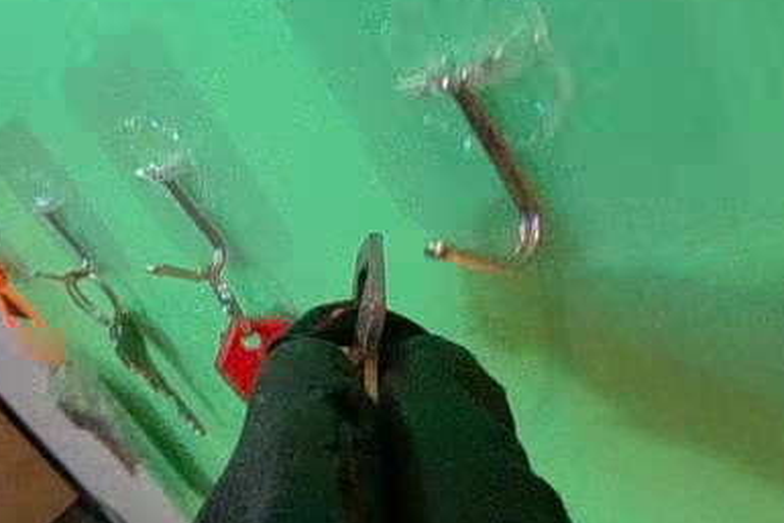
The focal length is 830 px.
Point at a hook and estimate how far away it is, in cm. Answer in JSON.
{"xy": [159, 173], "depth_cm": 18.1}
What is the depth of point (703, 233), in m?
0.092
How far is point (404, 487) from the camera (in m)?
0.071
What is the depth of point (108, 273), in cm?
25.9
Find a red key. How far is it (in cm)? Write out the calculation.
Pixel: (245, 344)
Opposite edges: (228, 381), (262, 318)
Apparent size = sqrt((262 - 228)**2 + (381 - 318)**2) = 72 px
Actual size ~ 1.6 cm
Distance from the camera = focal length * actual size / apparent size = 830 * 1.6 / 72 = 18.4 cm
